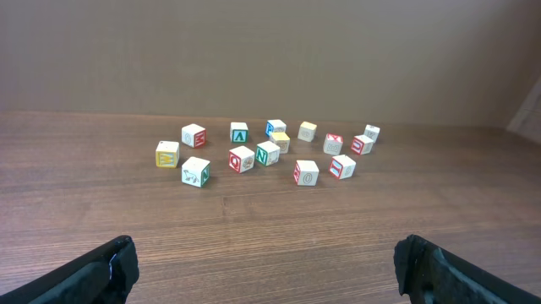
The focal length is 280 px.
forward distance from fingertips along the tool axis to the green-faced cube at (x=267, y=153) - 13.3 in
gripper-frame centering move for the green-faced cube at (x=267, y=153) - 0.2 in to the left, then 5.1 in down
